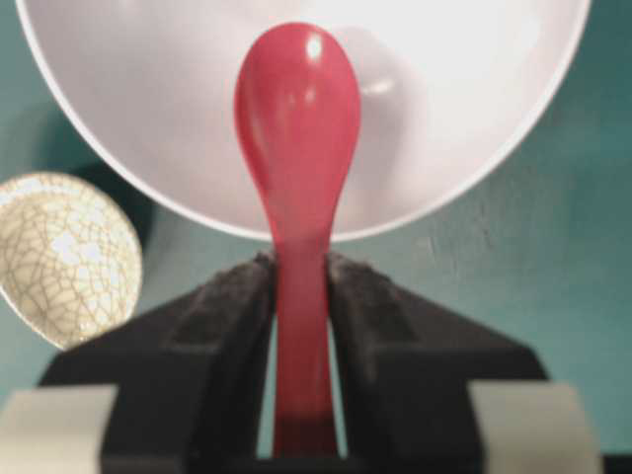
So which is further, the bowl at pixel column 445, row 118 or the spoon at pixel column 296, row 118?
The bowl is further.
